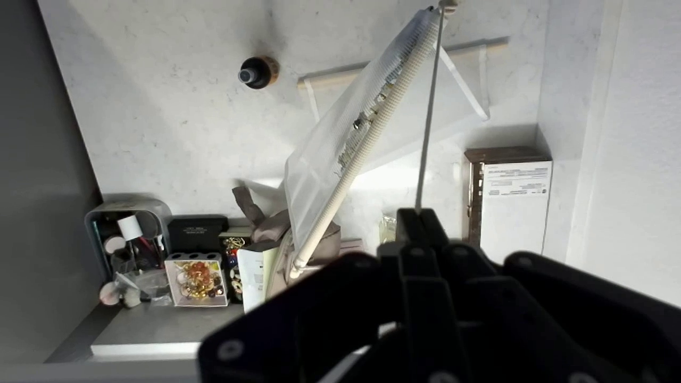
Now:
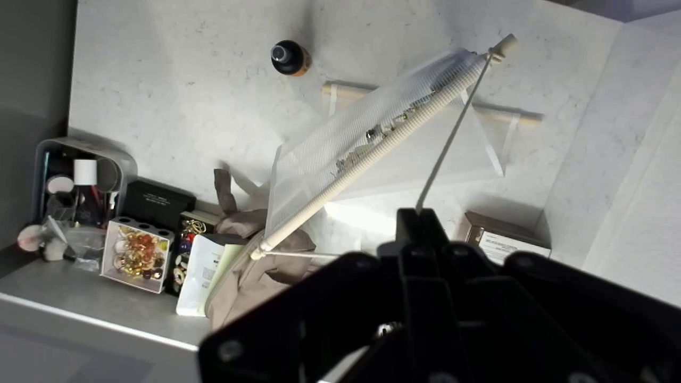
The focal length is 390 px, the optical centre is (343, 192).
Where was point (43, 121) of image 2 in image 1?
[79, 196]
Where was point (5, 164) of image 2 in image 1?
[66, 244]
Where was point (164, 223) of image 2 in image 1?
[208, 247]
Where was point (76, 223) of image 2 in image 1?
[140, 271]
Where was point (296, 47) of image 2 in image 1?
[259, 62]
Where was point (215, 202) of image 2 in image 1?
[243, 216]
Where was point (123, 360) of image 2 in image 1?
hidden
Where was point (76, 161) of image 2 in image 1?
[119, 221]
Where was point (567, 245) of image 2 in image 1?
[564, 152]
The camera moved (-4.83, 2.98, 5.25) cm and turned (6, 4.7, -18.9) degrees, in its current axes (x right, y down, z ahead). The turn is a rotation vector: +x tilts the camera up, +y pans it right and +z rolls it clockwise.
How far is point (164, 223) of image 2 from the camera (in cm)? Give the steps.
In image 1: (208, 247)
Lens distortion: small
With the camera's turn undone = (208, 247) rotated by (-6, -4.7, 18.9) degrees = (151, 236)
Disparity in x = 151 - 164 = -13 px
Pixels from centre = 151 - 343 = -192 px
Depth = (focal length * move right - pixels from centre * move ahead) / disparity = (390 * (-4.83) - (-192) * 5.25) / (-13) = (-1883.7 - (-1008)) / (-13) = -875.7 / (-13) = 67.4 cm
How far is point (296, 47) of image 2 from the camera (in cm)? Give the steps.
In image 1: (259, 62)
Lens distortion: small
With the camera's turn undone = (259, 62) rotated by (-6, -4.7, 18.9) degrees = (268, 79)
Disparity in y = 79 - 47 = 32 px
Pixels from centre = 79 - 192 = -113 px
Depth = (focal length * move down - pixels from centre * move ahead) / disparity = (390 * 2.98 - (-113) * 5.25) / 32 = (1162.2 - (-593.25)) / 32 = 1755.45 / 32 = 54.9 cm
